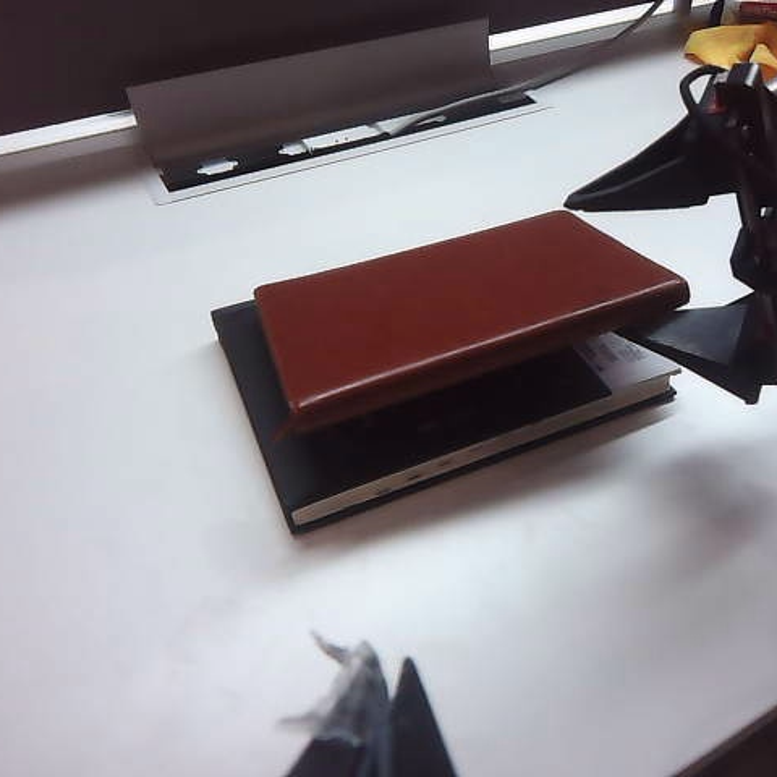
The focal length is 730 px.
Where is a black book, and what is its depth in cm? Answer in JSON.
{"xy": [343, 468], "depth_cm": 38.3}
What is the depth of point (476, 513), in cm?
39.1
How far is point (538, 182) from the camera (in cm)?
64.0
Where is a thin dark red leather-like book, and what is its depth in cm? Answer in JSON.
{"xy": [369, 335], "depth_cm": 41.2}
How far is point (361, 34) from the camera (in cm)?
73.9
